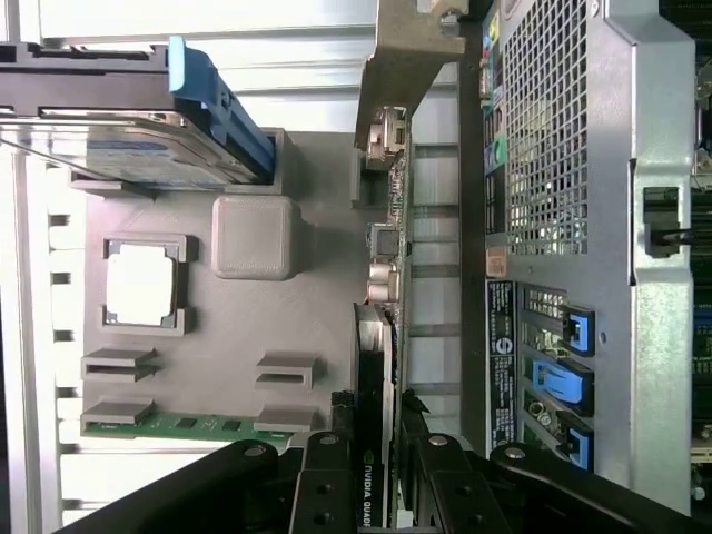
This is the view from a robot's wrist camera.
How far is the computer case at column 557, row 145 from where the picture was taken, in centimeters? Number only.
17.2
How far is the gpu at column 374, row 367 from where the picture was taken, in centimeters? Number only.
13.4
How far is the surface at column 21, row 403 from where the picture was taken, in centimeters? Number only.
30.8
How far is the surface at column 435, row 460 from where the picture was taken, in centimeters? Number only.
9.7
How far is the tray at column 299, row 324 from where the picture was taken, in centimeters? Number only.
29.3
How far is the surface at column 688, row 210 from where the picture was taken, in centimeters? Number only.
12.3
